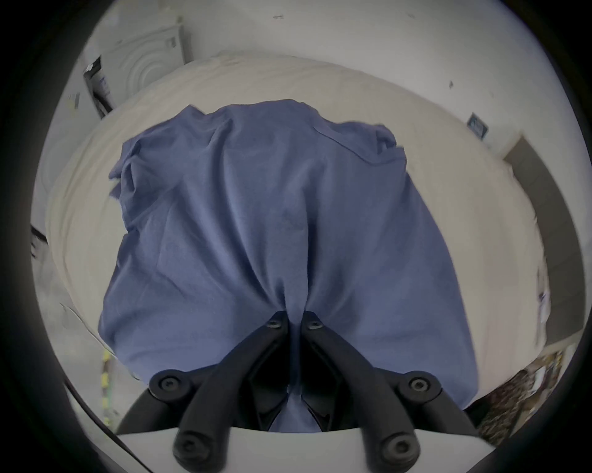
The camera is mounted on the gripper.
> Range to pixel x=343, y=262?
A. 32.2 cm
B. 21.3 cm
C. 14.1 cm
C
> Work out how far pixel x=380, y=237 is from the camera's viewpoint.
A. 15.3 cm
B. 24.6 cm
A
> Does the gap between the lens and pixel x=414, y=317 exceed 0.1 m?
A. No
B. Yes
B
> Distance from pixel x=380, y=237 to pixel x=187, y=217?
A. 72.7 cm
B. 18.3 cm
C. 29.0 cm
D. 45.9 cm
B
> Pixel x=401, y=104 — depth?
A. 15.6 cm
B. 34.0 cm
B
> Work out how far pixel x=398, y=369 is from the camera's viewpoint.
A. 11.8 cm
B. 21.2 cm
A
